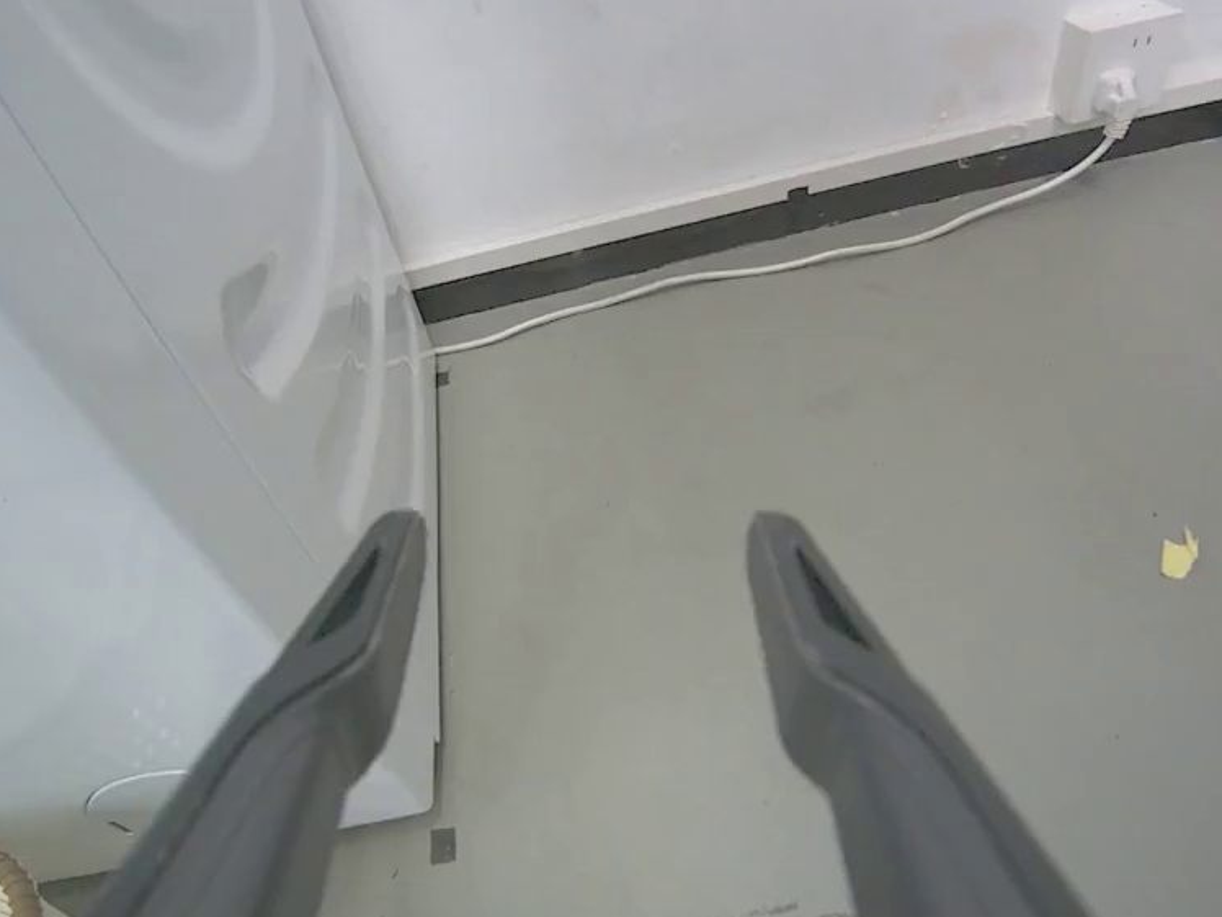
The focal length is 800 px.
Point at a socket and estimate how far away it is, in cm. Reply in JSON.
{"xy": [1118, 36], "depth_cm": 68.7}
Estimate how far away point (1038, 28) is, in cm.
69.8
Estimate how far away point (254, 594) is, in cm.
30.9
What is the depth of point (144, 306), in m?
0.268
